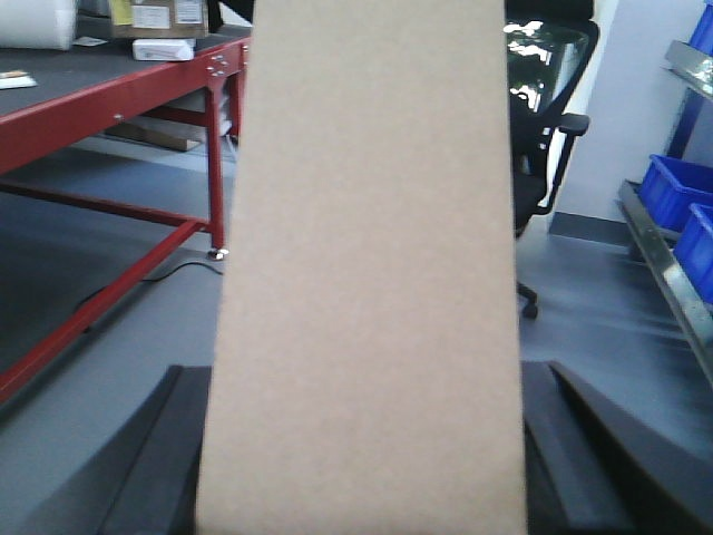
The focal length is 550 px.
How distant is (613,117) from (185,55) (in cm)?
163.9

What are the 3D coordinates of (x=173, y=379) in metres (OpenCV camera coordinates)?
(-0.031, 0.022, 0.093)

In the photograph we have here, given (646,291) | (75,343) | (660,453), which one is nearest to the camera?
(660,453)

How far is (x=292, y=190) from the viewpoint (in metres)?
0.084

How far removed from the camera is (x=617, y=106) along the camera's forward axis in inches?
86.73

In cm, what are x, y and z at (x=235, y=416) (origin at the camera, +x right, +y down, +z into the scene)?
(-1.7, 2.3, 7.6)

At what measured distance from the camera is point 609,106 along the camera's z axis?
87.10 inches

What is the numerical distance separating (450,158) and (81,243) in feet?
7.666

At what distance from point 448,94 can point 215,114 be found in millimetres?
1913

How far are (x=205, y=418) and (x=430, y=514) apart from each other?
0.116 feet

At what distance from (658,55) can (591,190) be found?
57.1 centimetres

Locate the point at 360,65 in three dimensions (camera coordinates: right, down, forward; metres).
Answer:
(0.001, -0.030, 0.090)

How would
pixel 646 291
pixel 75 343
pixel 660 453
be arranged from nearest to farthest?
pixel 660 453 < pixel 75 343 < pixel 646 291

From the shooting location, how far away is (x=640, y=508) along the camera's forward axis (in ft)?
0.228

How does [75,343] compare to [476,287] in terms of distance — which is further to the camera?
[75,343]

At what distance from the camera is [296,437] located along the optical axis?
7.6 cm

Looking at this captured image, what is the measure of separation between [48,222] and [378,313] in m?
2.526

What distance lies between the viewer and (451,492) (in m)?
0.075

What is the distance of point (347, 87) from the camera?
8.9 centimetres

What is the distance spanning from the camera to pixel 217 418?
7.6 cm

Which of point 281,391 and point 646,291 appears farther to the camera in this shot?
point 646,291

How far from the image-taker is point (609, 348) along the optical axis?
1866 millimetres

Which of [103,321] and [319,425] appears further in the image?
[103,321]
